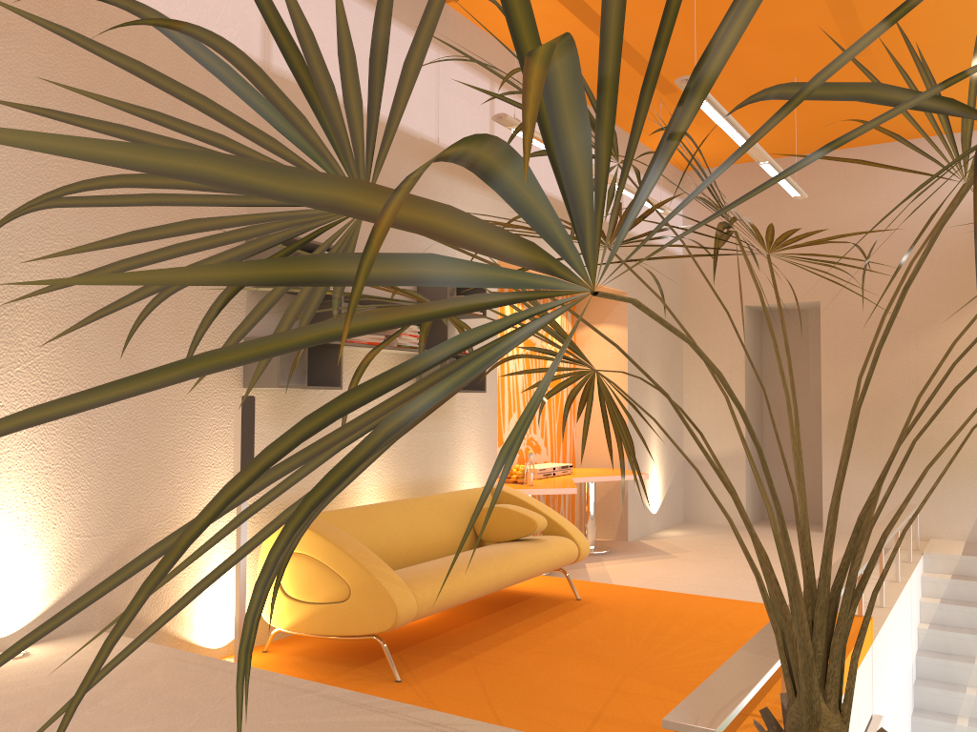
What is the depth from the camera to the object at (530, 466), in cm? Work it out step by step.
Edge pixels: (529, 447), (528, 486)
True span parallel to the image plane ≈ 31.6 cm
Span in pixels = √((529 − 528)² + (486 − 447)²) = 39 px
Focal length ≈ 850 px
Depth = focal length × true span / span in pixels = 850 × 31.6 / 39 = 688.7 cm
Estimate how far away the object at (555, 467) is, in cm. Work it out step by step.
Edge pixels: (534, 466), (571, 467)
True span parallel to the image plane ≈ 34.7 cm
Span in pixels = √((571 − 534)² + (467 − 466)²) = 37 px
Depth = focal length × true span / span in pixels = 850 × 34.7 / 37 = 797.2 cm
